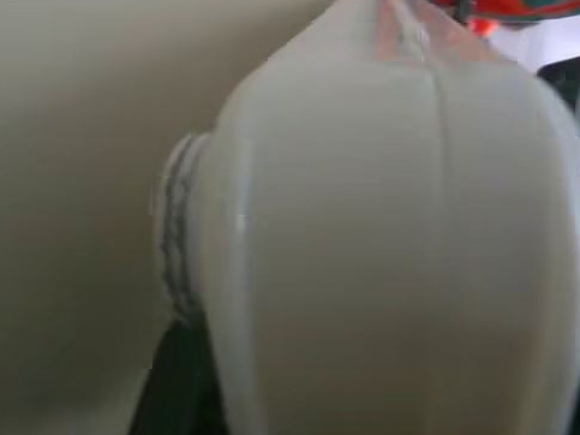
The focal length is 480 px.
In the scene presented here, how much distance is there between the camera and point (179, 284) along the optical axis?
6.6 centimetres

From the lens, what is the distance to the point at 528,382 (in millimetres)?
60

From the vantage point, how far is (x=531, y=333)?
58 millimetres

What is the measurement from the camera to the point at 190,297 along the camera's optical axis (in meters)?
0.065

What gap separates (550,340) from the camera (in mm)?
58

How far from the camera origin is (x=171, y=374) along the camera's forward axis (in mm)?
62

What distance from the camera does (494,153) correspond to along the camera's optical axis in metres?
0.056

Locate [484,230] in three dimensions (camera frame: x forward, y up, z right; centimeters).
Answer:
(5.6, -0.2, 2.3)

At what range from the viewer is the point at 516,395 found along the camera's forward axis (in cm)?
6.1

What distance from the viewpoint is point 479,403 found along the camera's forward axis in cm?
6.2
